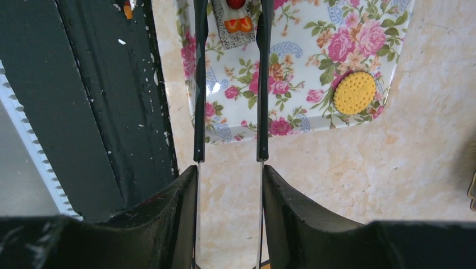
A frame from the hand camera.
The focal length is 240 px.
### Choose whichever is closer to the gripper's fingertips, the floral tray at [314, 112] or the dark cake slice.
[1] the floral tray [2] the dark cake slice
2

### Horizontally, is the gripper on the left of the orange round?
[1] No [2] Yes
2

### Would a 2 inches advance of the gripper leave its fingertips short of the spot where they're even with the orange round?
[1] No [2] Yes
2

